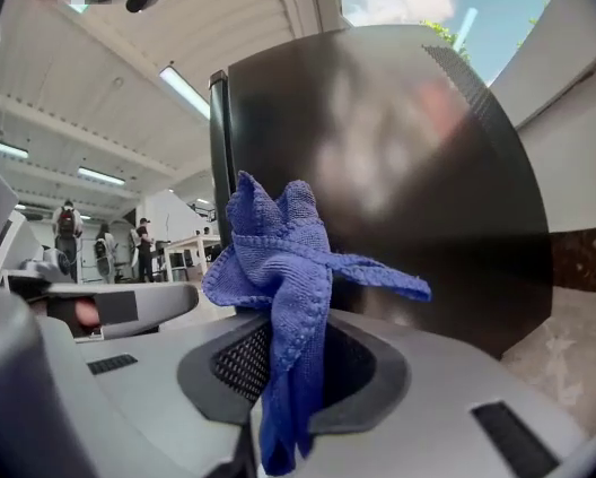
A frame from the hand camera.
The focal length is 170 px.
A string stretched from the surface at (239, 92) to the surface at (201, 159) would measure 445 cm.
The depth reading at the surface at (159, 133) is 243 cm.
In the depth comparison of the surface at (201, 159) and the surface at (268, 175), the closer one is the surface at (268, 175).
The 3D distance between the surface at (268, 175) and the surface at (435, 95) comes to 21 cm.
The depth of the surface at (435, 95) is 12 cm.
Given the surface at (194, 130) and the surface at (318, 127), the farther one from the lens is the surface at (194, 130).
